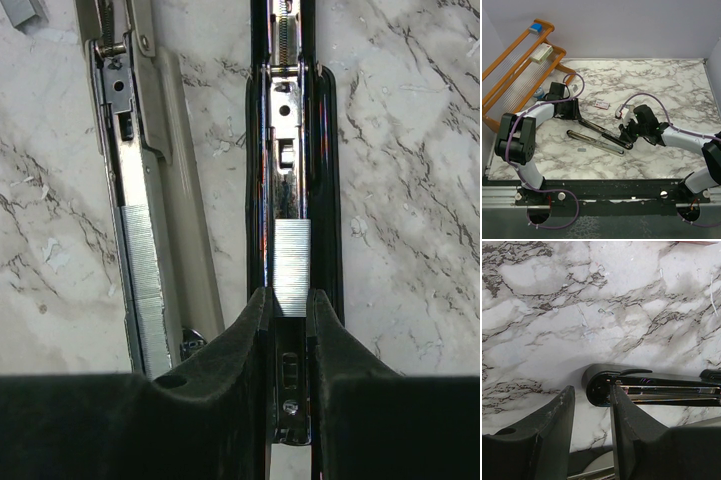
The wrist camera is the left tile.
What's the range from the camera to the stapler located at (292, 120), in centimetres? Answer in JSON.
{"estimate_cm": 16.6}

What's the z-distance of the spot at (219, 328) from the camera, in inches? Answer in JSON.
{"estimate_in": 7.5}

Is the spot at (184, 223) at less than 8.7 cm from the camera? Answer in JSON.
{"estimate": false}

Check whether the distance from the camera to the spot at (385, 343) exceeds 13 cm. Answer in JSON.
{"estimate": true}

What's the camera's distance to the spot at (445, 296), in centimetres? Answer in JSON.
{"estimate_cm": 16.9}

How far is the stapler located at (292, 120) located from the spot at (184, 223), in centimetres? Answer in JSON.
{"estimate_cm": 6.2}

